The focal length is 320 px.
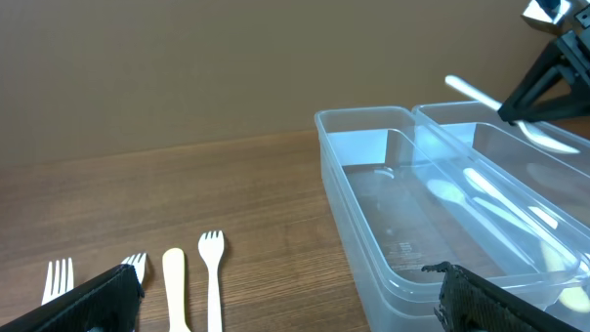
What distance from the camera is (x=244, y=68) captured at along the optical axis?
0.561 meters

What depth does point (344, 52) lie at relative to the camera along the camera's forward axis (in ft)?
1.929

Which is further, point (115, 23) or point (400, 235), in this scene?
point (115, 23)

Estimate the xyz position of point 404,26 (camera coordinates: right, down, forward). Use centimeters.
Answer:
(20.4, -25.9, 59.1)

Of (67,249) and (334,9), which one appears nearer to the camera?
(67,249)

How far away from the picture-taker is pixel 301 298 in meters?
0.295

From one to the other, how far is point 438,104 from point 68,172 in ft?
1.964

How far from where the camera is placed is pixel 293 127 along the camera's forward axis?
0.640m

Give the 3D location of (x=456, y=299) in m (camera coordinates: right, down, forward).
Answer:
(0.044, 0.037, 0.087)

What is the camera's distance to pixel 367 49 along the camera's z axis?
596 millimetres

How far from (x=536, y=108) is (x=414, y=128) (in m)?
0.144

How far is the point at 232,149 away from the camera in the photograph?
575mm

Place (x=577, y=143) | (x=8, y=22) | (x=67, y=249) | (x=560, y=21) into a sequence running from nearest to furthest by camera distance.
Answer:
(x=560, y=21) → (x=577, y=143) → (x=67, y=249) → (x=8, y=22)

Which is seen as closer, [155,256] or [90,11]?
[155,256]

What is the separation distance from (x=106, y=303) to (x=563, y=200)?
0.455 metres

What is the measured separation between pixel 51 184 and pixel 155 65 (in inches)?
9.89

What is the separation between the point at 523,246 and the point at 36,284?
47.2 cm

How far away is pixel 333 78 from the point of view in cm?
61.0

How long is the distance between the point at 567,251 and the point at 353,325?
169 mm

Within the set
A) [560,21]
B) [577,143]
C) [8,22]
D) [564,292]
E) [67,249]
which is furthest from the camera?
[8,22]

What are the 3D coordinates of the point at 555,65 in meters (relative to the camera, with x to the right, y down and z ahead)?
(0.243, -0.094, 0.296)

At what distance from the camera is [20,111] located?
0.511m

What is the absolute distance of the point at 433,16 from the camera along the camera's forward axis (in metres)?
0.593
